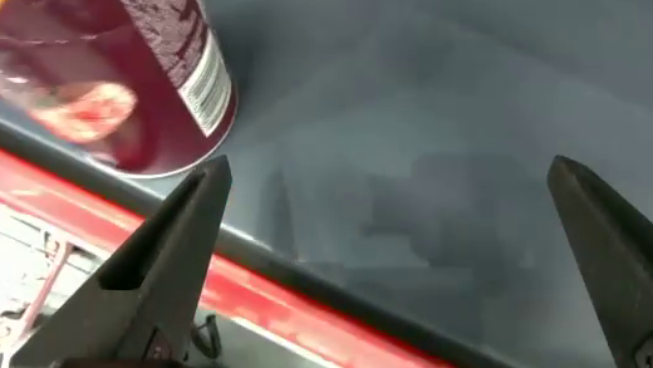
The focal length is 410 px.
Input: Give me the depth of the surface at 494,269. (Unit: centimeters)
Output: 16.7
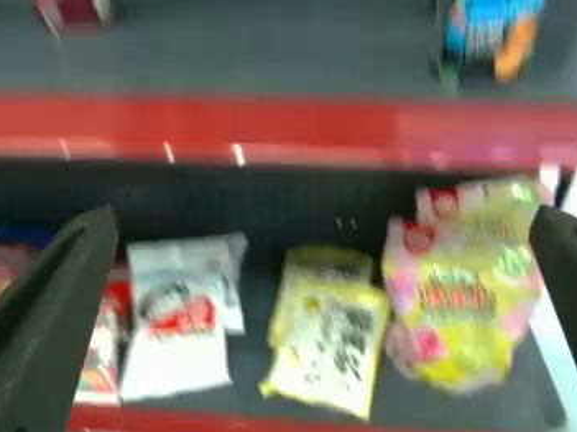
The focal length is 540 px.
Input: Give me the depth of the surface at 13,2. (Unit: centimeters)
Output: 57.5
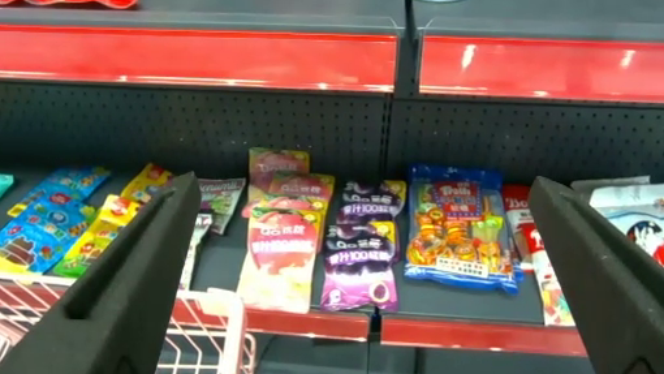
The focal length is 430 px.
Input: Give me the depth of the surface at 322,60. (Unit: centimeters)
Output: 32.0
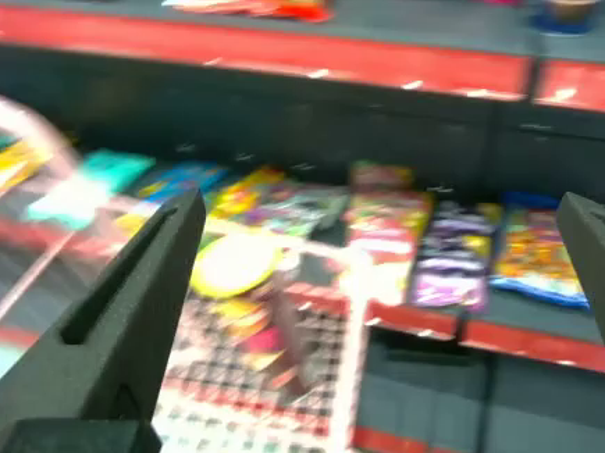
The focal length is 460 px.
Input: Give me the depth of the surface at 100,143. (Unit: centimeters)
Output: 114.3
